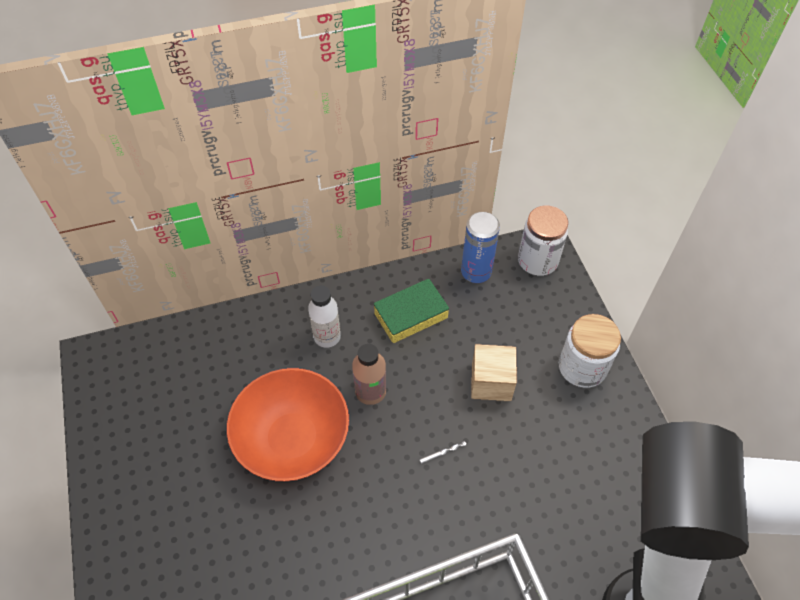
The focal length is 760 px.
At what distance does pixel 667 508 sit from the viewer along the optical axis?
0.600 metres

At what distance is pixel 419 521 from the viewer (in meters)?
1.073

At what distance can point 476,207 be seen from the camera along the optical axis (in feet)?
5.768

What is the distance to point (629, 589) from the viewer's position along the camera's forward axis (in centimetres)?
98.9

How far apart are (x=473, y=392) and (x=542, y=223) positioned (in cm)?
29.9

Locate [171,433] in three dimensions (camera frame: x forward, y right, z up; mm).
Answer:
(1146, -347, -202)

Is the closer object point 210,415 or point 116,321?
point 210,415

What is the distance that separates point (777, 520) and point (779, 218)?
2.541 ft

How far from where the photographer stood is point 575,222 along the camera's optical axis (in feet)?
7.087

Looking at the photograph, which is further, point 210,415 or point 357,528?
point 210,415

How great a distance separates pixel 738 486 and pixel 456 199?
1176 mm

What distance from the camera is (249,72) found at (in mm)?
1269

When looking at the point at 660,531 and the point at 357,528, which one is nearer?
the point at 660,531

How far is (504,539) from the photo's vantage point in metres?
0.965

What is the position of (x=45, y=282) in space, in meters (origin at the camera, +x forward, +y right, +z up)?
(2.044, -0.959, 0.047)

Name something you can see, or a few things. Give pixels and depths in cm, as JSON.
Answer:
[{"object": "block", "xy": [493, 372], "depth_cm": 113.3}, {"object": "jar", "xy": [543, 240], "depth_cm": 122.7}]

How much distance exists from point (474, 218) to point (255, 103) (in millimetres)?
447

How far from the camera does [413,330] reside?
4.037 feet
